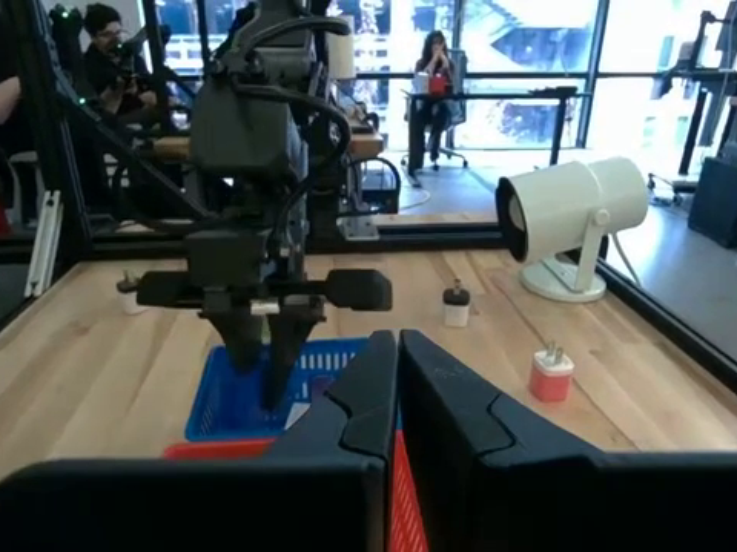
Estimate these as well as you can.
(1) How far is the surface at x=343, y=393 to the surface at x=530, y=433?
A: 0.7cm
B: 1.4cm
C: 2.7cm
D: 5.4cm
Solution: C
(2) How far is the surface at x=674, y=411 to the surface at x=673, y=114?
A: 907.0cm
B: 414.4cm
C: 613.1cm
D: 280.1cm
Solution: B
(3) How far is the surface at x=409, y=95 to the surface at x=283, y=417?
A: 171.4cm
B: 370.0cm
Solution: B
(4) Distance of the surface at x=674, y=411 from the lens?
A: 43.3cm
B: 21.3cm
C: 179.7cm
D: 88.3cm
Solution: A
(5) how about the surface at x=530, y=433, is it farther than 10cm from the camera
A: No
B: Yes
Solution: A
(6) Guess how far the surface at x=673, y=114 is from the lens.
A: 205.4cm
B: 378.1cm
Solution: B
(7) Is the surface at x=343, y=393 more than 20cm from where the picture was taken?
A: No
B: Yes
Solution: A
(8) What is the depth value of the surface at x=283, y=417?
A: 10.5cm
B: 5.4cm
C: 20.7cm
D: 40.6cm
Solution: D
